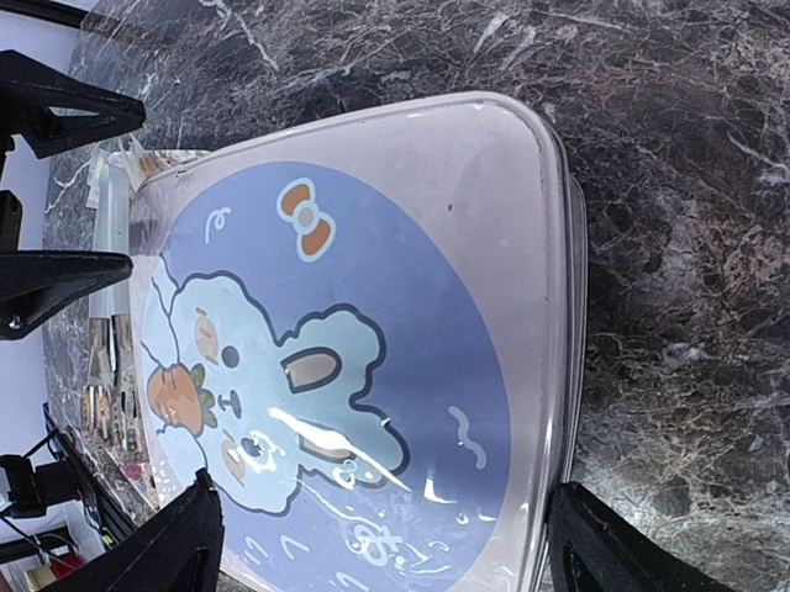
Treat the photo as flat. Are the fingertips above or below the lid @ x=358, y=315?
In the photo, the fingertips are below the lid @ x=358, y=315.
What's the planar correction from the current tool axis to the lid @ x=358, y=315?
Shift 7 mm left and 36 mm up.
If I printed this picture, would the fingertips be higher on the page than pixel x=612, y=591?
Yep.
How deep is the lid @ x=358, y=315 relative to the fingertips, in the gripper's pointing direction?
The lid @ x=358, y=315: 34 mm.
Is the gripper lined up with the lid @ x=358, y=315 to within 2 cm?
nope
